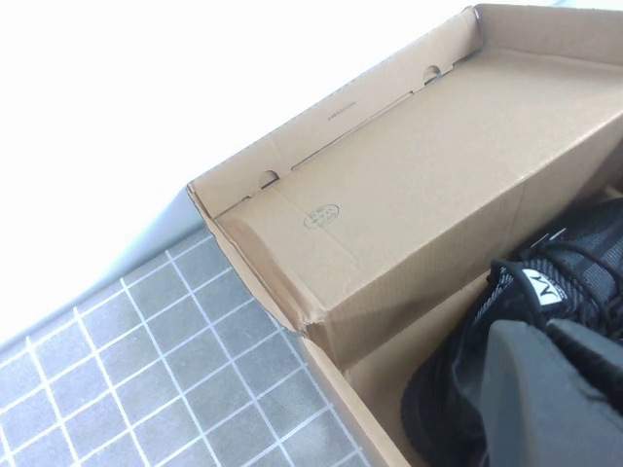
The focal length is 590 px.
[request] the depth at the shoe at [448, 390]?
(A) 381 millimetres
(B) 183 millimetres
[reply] (A) 381 millimetres
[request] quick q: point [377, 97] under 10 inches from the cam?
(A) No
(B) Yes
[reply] (A) No
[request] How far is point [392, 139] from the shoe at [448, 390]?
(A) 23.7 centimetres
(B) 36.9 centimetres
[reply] (A) 23.7 centimetres
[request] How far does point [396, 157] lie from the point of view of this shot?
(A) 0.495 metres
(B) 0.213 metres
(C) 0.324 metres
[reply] (A) 0.495 metres
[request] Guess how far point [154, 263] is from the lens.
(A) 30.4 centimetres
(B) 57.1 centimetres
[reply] (B) 57.1 centimetres
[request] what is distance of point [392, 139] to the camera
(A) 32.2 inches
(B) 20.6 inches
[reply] (B) 20.6 inches
